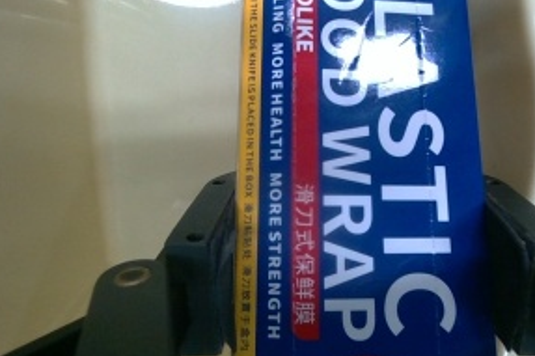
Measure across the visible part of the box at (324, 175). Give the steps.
Real span ≈ 5.1 cm
Endpoints: (239, 175), (481, 175)
Span in pixels = 481 - 239 = 242 px
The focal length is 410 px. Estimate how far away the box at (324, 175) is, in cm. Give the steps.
Depth = focal length * real span / span in pixels = 410 * 5.1 / 242 = 8.6 cm
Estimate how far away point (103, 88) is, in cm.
20.6
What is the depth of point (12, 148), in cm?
14.5
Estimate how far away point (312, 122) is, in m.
0.084
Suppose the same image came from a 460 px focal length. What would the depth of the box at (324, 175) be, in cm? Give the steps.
Depth = focal length * real span / span in pixels = 460 * 5.1 / 242 = 9.7 cm
